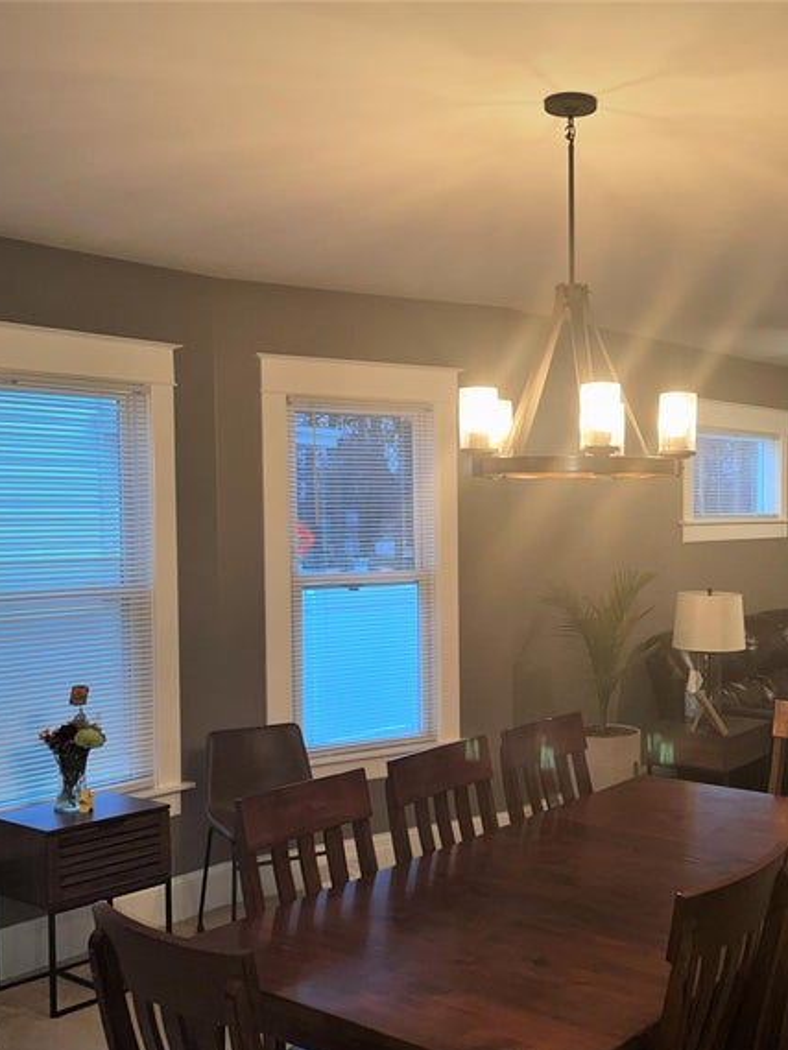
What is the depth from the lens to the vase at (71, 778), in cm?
401.3
